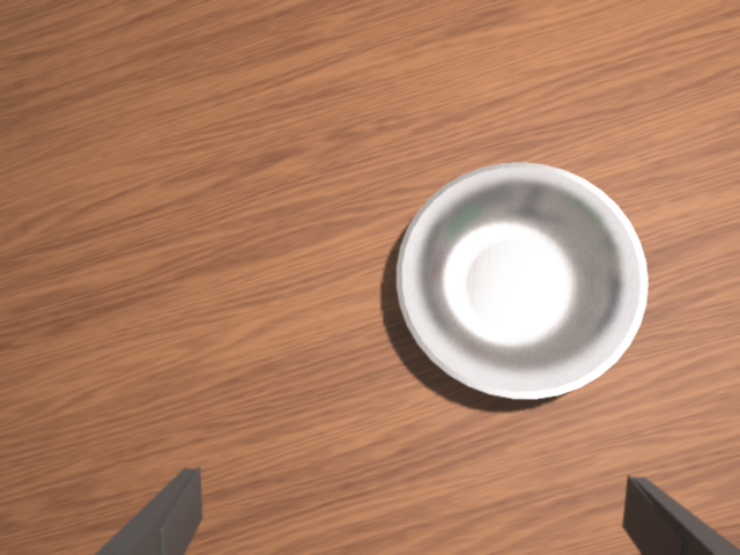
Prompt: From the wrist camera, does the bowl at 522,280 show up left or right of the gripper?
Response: right

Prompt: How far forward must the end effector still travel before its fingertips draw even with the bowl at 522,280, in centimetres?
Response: 18.8

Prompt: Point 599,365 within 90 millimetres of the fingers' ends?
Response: No

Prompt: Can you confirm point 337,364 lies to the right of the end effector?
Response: No

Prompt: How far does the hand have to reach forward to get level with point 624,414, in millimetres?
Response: 155

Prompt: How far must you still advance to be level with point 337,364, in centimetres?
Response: 18.4

